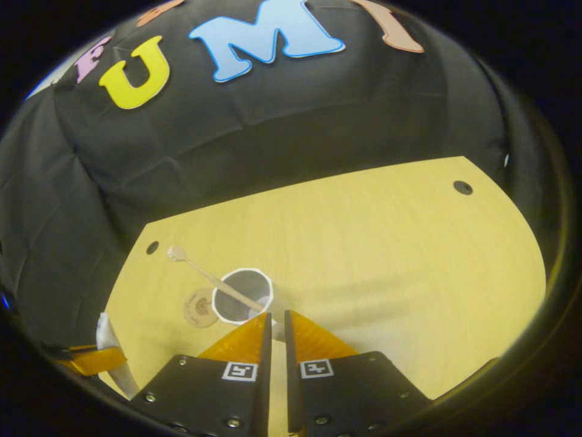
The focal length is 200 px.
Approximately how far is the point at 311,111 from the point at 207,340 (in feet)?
2.090

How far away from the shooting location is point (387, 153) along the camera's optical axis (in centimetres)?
52.3

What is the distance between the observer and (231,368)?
63 mm

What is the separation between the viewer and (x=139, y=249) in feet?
1.635

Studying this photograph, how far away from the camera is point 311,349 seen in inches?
3.43

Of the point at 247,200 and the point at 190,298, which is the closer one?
the point at 190,298

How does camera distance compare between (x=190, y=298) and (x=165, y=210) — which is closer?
(x=190, y=298)

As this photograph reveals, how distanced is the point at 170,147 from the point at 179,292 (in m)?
0.537

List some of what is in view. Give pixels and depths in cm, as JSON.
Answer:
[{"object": "round wooden coaster", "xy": [199, 308], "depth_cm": 29.6}]

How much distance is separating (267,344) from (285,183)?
22.91 inches

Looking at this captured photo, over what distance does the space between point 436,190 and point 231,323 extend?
19.07 inches

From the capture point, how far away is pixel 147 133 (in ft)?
1.587

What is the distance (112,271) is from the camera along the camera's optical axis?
61.2cm

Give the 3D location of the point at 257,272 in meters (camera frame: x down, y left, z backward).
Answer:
(0.073, 0.039, -0.219)

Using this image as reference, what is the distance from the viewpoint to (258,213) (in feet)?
1.572

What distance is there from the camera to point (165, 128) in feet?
1.596

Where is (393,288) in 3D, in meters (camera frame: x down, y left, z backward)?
(0.117, -0.157, -0.246)

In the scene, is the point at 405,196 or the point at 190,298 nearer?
the point at 190,298
